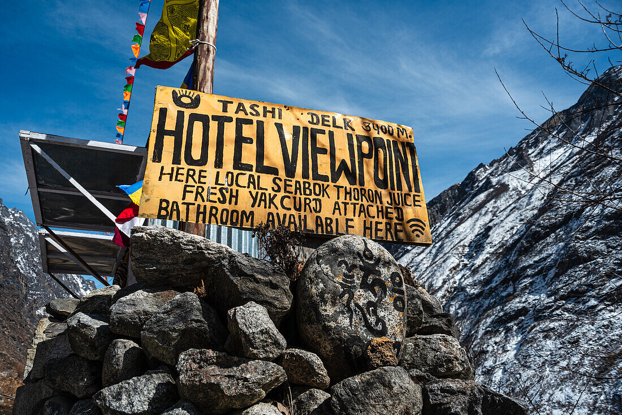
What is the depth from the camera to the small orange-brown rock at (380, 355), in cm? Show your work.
Opposite edges: (382, 336), (382, 366)
Physical span across the view ~ 24.7 cm
Span in pixels = 366 - 336 = 30 px
Focal length ~ 410 px
Distance = focal length * physical span / span in pixels = 410 * 24.7 / 30 = 337.6 cm
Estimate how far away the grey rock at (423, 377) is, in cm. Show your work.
Opposite edges: (407, 371), (438, 378)
Physical span across the view ~ 27.0 cm
Span in pixels = sqrt((438 - 407)**2 + (378 - 371)**2) = 32 px
Distance = focal length * physical span / span in pixels = 410 * 27.0 / 32 = 345.9 cm
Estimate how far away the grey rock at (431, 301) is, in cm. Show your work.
Opposite edges: (421, 286), (430, 315)
Physical span across the view ~ 32.7 cm
Span in pixels = sqrt((430 - 421)**2 + (315 - 286)**2) = 30 px
Distance = focal length * physical span / span in pixels = 410 * 32.7 / 30 = 446.9 cm
